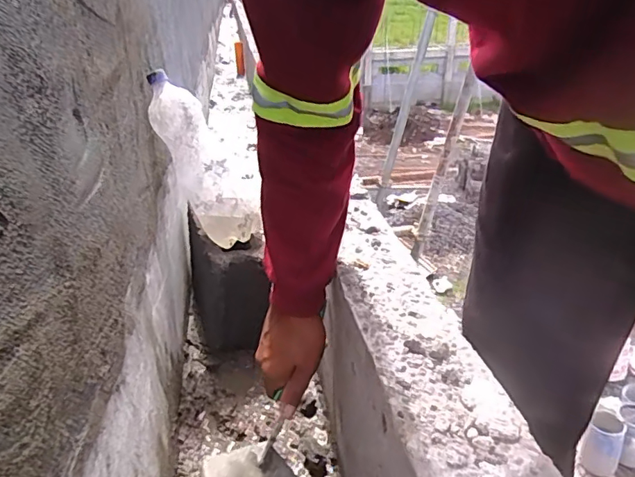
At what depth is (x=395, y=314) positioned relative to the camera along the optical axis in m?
0.489

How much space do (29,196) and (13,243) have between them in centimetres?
4.3

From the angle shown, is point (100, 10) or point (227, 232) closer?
point (100, 10)

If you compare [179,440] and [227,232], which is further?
[227,232]

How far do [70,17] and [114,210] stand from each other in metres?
0.199

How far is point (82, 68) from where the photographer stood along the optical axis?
49.7cm

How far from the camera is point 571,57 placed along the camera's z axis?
247 mm

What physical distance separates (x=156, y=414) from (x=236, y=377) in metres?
0.265

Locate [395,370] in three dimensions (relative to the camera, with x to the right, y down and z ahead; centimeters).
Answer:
(6.3, 10.7, 41.6)

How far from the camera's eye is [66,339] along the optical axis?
0.363m

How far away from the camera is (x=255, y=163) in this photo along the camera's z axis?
196.8 cm

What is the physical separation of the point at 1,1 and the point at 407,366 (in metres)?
0.407

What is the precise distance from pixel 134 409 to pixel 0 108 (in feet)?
1.089

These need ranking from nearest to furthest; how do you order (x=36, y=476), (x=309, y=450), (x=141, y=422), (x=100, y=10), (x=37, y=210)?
1. (x=36, y=476)
2. (x=37, y=210)
3. (x=141, y=422)
4. (x=100, y=10)
5. (x=309, y=450)

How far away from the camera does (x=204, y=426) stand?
0.762 m

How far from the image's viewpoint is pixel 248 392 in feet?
2.661

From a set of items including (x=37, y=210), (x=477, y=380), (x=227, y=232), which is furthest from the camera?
(x=227, y=232)

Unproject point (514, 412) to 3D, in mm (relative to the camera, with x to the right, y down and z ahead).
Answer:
(140, 124, 369)

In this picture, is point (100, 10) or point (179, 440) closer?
point (100, 10)

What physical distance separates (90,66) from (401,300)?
1.362ft

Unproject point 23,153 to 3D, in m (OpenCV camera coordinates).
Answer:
(-0.205, -0.059, 0.337)

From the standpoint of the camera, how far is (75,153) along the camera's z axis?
444mm

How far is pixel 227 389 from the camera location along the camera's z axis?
0.822 meters
